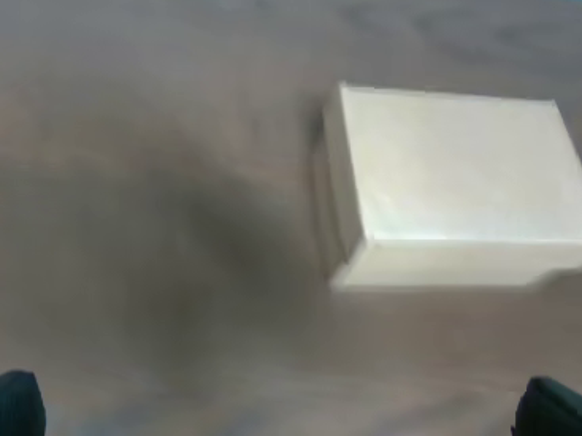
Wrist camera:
Depth comparison of the spot at pixel (32,53) and the spot at pixel (102,229): the farther is the spot at pixel (32,53).
The camera is separated from the spot at pixel (103,260) by 17.0 inches.
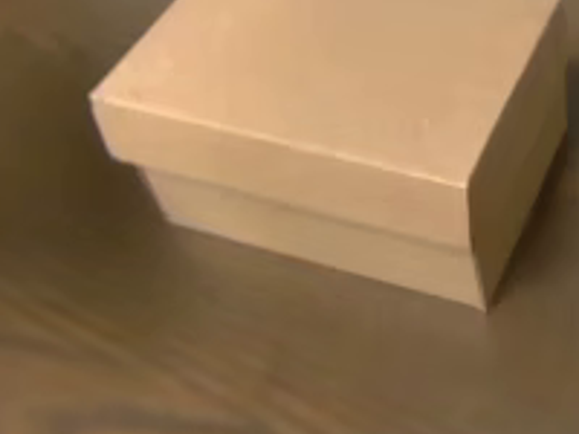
Depth comparison of the spot at pixel (522,406) and the spot at pixel (241,290): the farther is the spot at pixel (241,290).
The camera is separated from the spot at pixel (157,279) by 20.9 inches.
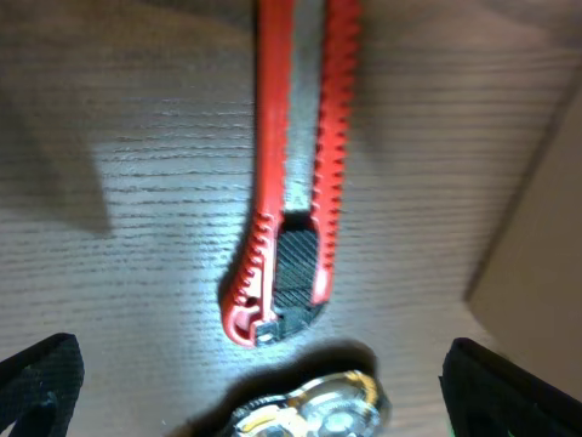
Depth comparison of the spot at pixel (75,27) and the spot at pixel (420,17): the farther is the spot at pixel (420,17).
The camera is separated from the spot at pixel (513,46) by 5.0 inches.
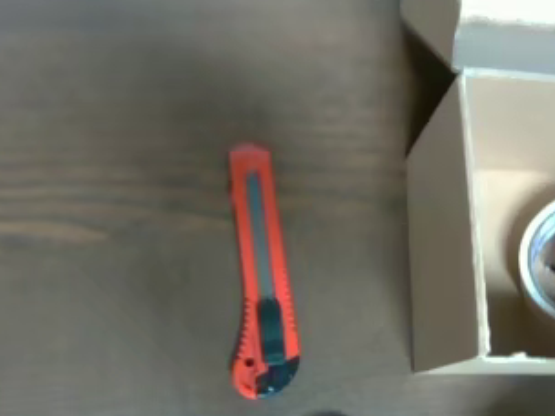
Depth comparison of the spot at pixel (468,362) and the spot at pixel (199,33): the farther is the spot at pixel (199,33).
The camera is separated from the spot at pixel (429,59) by 16.9 inches.
